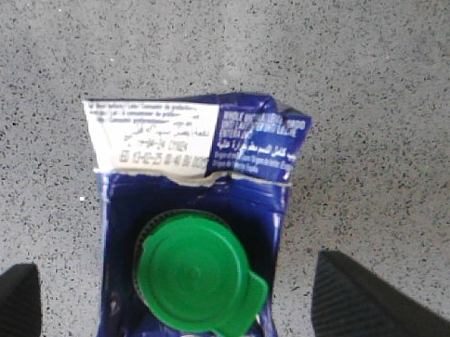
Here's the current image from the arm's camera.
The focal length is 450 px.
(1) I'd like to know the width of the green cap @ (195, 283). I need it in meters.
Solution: 0.038
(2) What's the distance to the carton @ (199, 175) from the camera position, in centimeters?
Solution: 13.8
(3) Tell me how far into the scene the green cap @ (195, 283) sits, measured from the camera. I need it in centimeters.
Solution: 13.0
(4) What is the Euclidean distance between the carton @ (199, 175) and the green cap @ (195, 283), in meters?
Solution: 0.032
